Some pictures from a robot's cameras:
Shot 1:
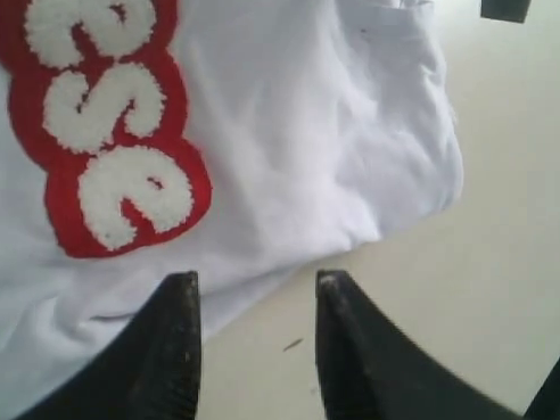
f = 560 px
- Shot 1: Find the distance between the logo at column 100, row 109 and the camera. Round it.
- Roughly 21 cm from the viewpoint.
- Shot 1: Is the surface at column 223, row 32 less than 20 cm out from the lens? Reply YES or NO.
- NO
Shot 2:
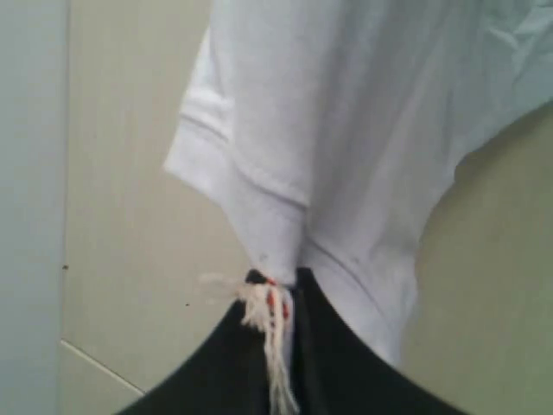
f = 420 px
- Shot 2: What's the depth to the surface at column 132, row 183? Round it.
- 49 cm or so.
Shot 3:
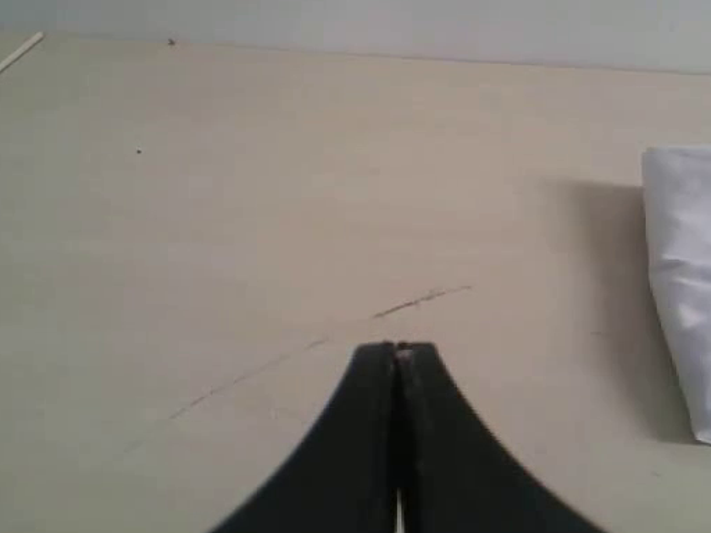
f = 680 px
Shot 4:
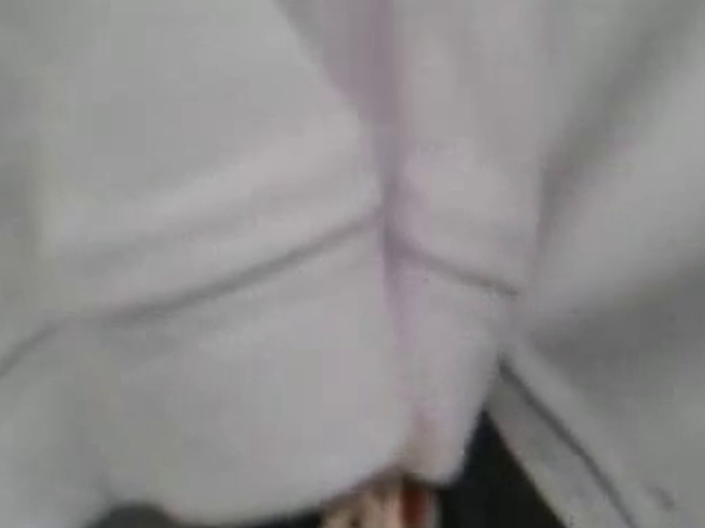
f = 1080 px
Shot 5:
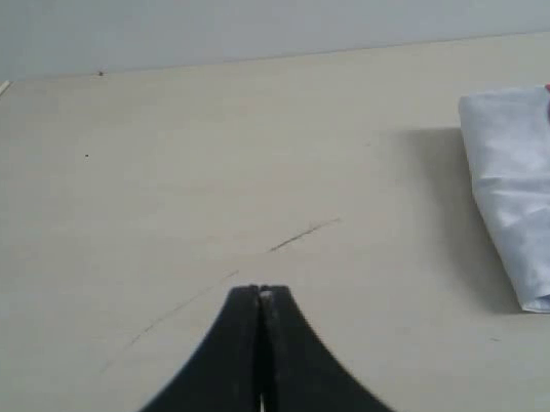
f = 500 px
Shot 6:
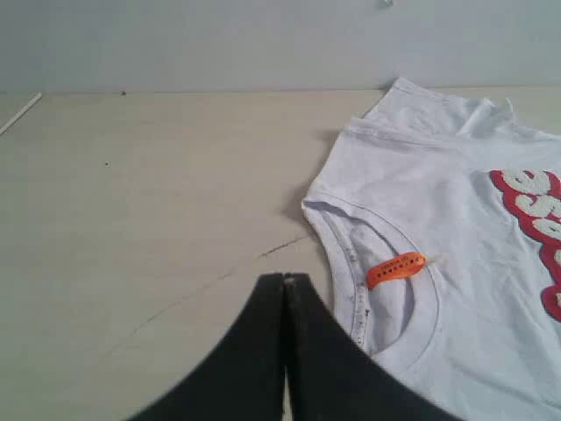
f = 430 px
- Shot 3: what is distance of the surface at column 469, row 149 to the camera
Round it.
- 52 cm from the camera.
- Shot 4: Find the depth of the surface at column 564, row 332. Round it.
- The depth is 12 cm.
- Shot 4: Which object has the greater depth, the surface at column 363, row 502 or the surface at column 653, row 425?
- Looks like the surface at column 653, row 425.
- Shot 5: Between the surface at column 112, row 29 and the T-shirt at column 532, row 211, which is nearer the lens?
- Should be the T-shirt at column 532, row 211.
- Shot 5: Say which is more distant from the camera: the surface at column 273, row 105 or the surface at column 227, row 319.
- It's the surface at column 273, row 105.
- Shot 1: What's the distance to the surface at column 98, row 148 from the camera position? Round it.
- About 21 cm.
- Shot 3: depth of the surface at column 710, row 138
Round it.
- The camera is 54 cm from the surface at column 710, row 138.
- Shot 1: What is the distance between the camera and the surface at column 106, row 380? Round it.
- 8 cm from the camera.
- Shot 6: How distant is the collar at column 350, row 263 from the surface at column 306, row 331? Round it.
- I get 29 cm.
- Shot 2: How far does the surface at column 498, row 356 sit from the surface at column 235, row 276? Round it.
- Approximately 25 cm.
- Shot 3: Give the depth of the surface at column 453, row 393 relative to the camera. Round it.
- Depth: 10 cm.
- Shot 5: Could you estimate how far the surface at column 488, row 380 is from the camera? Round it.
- That's 29 cm.
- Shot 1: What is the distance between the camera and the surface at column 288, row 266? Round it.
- The camera is 29 cm from the surface at column 288, row 266.
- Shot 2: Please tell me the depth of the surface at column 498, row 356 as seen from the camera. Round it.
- 35 cm, roughly.
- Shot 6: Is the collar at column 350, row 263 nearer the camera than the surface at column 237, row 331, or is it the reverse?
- The surface at column 237, row 331, it seems.
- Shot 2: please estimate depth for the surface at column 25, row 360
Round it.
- Depth: 57 cm.
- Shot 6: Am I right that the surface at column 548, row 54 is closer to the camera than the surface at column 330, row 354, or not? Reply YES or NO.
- NO
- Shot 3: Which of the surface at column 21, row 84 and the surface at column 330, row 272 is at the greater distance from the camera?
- The surface at column 21, row 84 sits farther back.
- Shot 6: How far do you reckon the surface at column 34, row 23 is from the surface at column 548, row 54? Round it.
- Estimated: 73 cm.
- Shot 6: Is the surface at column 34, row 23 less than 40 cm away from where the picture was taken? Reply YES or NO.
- NO
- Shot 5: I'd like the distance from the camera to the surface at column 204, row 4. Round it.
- The depth is 60 cm.
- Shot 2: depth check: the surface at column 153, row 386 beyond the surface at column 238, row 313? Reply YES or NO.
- YES
